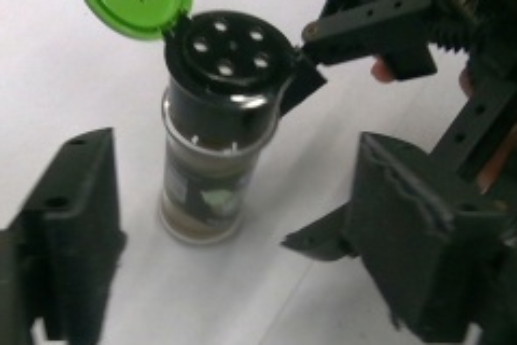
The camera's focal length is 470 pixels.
How wide does the hand have to open to take the spice jar?
[A] 13.2 cm
[B] 3.8 cm
[C] 7.0 cm
Answer: [B] 3.8 cm
In this picture, how far from the camera is the spice jar?
[A] 2.3 cm
[B] 4.3 cm
[C] 15.2 cm
[D] 8.1 cm
Answer: [C] 15.2 cm
